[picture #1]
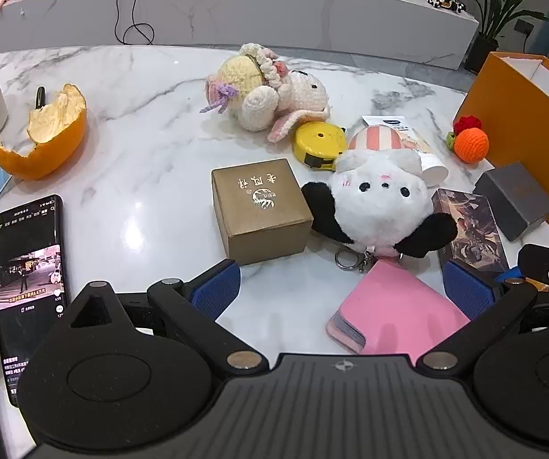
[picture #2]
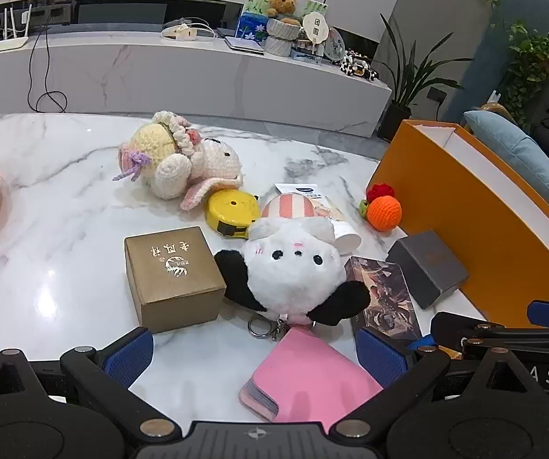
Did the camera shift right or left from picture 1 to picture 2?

right

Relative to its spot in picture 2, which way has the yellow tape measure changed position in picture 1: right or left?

right

